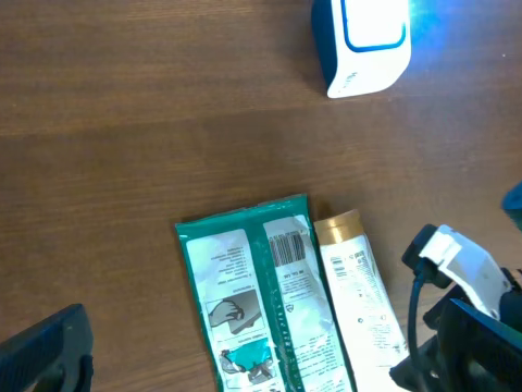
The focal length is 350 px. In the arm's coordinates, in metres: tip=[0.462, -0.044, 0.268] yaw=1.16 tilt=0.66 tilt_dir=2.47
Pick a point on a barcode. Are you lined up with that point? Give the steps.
Barcode: at (286, 244)
Going straight down, the gripper lands at: (213, 277)
Offset right in the picture ~ 0.076 m
Offset up in the picture ~ 0.034 m
Picture right, in the arm's axes = (cos(yaw), sin(yaw)) = (cos(1.16), sin(1.16)) = (0.399, 0.917)
Picture up, in the arm's axes = (-sin(yaw), cos(yaw)) = (-0.917, 0.399)
Move = offset right * picture right + offset up * picture up = 0.076 * (0.399, 0.917) + 0.034 * (-0.917, 0.399) = (-0.001, 0.083) m
New position = tip + move = (0.462, -0.044) + (-0.001, 0.083) = (0.461, 0.039) m
Distance to move = sqrt((-0.001)**2 + 0.083**2) = 0.083 m
Lined up (within 0.02 m)? 0.083 >= 0.02, so no
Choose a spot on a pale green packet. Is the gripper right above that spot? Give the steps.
Pale green packet: at (270, 330)
Going straight down, the gripper lands at: (213, 277)
Offset right in the picture ~ 0.057 m
Offset up in the picture ~ -0.051 m
Picture right, in the arm's axes = (cos(yaw), sin(yaw)) = (cos(1.16), sin(1.16)) = (0.399, 0.917)
Picture up, in the arm's axes = (-sin(yaw), cos(yaw)) = (-0.917, 0.399)
Move = offset right * picture right + offset up * picture up = 0.057 * (0.399, 0.917) + (-0.051) * (-0.917, 0.399) = (0.070, 0.032) m
New position = tip + move = (0.462, -0.044) + (0.070, 0.032) = (0.532, -0.012) m
Distance to move = sqrt(0.070**2 + 0.032**2) = 0.077 m
Lined up (within 0.02 m)? 0.077 >= 0.02, so no
